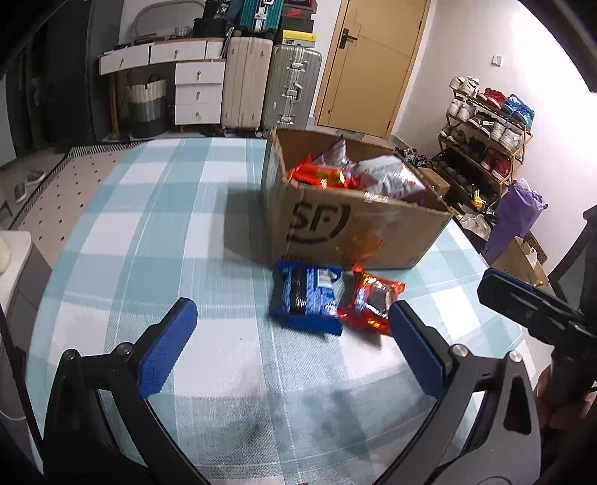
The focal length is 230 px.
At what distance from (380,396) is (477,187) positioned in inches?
66.36

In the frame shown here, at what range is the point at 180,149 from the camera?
16.15 inches

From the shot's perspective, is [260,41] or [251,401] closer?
[251,401]

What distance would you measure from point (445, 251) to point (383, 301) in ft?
0.71

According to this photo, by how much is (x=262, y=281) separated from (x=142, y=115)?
172.8 centimetres

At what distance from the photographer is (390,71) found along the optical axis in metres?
1.77

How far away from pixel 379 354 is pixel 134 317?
24.2cm

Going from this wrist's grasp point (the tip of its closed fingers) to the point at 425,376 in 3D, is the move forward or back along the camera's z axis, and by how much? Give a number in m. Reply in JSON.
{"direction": "back", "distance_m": 0.066}

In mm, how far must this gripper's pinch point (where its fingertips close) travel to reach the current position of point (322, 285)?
85

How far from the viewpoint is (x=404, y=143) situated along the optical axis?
217.4 centimetres

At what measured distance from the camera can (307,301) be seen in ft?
0.64

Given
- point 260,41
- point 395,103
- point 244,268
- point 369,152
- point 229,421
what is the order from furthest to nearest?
1. point 395,103
2. point 260,41
3. point 369,152
4. point 244,268
5. point 229,421

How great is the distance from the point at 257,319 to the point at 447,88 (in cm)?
242.3

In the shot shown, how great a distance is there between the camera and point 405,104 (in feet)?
6.74

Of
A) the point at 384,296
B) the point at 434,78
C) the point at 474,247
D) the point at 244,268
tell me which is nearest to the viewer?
the point at 384,296

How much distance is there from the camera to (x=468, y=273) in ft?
1.00

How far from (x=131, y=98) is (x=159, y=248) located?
1.66 metres

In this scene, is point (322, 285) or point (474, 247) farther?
point (474, 247)

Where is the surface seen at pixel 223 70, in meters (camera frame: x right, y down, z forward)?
(-0.460, -1.090, 1.199)

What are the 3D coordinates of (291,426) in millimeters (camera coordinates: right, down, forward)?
(-1, 154, 136)

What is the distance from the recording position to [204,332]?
0.18 m

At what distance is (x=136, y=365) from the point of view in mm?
55

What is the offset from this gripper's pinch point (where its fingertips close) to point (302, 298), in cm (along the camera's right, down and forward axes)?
(0.8, 2.2, 6.6)

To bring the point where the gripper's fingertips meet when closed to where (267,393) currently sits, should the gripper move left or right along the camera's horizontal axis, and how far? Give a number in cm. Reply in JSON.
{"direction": "left", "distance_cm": 2.0}

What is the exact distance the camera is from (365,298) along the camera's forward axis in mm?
209

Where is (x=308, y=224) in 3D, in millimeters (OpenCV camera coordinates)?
(14, -9, 204)
